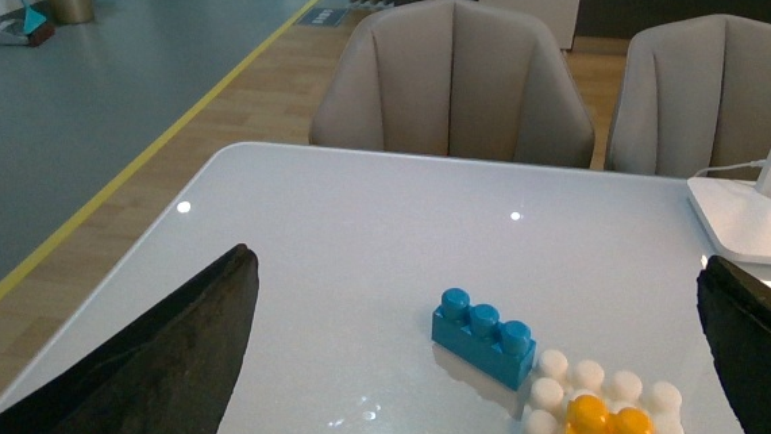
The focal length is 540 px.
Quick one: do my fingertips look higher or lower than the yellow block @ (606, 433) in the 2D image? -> higher
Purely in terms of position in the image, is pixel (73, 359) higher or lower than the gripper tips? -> lower
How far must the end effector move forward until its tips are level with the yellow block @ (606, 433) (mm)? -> approx. 159 mm
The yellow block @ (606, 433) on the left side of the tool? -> no
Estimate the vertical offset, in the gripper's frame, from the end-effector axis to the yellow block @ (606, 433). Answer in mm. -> 302 mm down
